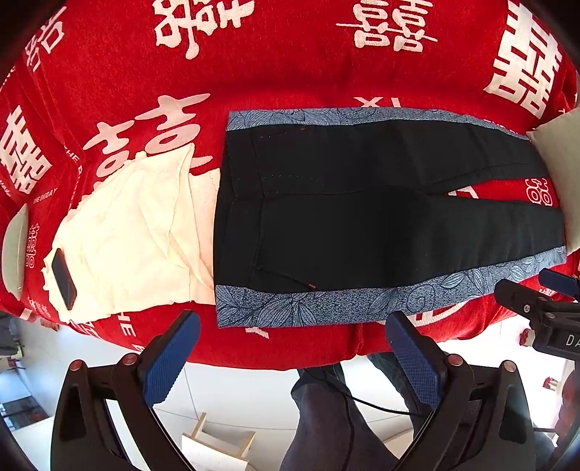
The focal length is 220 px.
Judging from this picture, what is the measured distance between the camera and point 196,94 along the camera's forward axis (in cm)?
35.1

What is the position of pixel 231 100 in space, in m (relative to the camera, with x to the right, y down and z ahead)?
(-0.120, -0.302, 0.376)

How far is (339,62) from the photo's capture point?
0.999 ft

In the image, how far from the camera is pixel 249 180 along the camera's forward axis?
0.32 meters

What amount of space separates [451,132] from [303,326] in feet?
1.49

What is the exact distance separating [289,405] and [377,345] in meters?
0.80

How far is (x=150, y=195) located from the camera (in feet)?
1.11

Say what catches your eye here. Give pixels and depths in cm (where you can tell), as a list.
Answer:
- pale cushion [562,170]
- cream cloth [137,232]: 33.0 cm
- red cover [290,65]: 31.0 cm
- dark phone [65,278]

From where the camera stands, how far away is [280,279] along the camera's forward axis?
0.29 meters

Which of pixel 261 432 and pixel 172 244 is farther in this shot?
pixel 261 432

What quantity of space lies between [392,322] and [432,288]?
22.3 cm

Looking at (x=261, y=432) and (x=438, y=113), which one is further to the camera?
(x=261, y=432)

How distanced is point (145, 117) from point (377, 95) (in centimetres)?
51.0

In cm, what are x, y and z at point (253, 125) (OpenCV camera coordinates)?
(-6.2, -20.8, 34.0)

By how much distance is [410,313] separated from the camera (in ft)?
0.90

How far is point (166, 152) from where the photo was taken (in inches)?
14.22

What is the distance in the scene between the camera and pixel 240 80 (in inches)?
13.28

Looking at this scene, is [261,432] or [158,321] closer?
[158,321]
